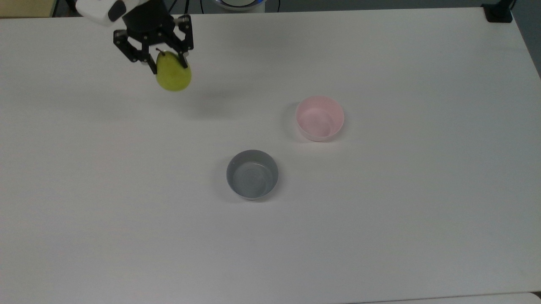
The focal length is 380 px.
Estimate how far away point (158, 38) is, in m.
0.67
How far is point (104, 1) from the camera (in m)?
0.53
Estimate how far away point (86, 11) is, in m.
0.54
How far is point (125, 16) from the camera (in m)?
0.59
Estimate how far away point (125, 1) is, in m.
0.55
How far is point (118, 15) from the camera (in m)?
0.55
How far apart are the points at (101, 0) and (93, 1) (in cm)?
1.3
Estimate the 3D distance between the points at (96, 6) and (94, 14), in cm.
1.1
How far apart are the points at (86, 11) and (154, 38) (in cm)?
13.9
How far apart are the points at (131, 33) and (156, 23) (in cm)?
6.3
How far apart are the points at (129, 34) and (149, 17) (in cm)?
7.1
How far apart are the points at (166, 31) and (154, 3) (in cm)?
6.9
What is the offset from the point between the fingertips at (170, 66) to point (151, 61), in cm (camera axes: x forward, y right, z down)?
-2.8, -2.9, -0.2
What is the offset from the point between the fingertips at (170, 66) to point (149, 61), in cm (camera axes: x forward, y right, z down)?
-3.5, -2.9, -0.1
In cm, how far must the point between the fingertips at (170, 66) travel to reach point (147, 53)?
6.1
